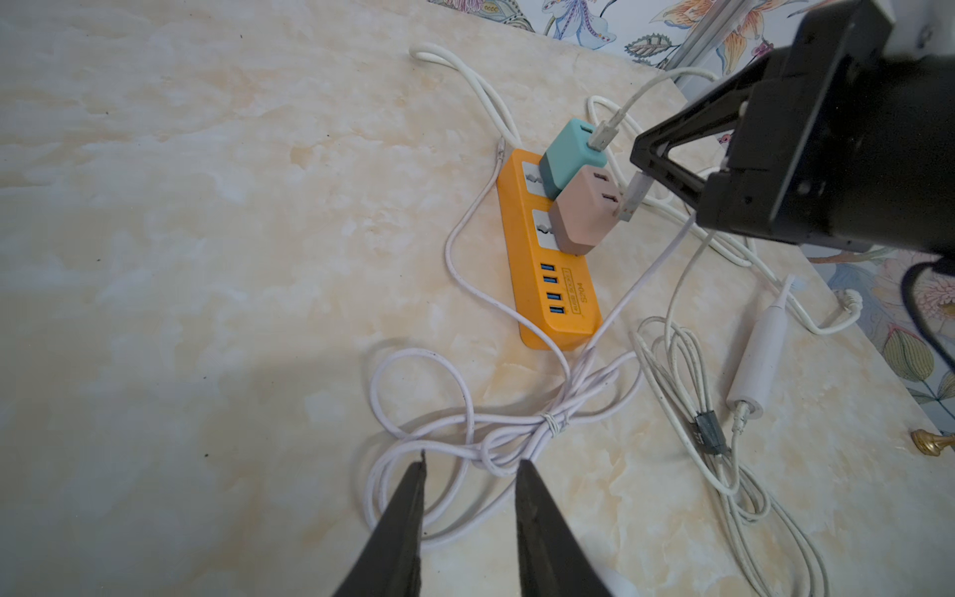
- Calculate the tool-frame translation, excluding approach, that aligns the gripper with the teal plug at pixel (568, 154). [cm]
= 6.9 to the right, 6.1 up
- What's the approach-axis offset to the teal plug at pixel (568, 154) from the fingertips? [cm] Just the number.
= 19.6
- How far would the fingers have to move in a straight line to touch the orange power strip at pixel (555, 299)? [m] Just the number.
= 0.146
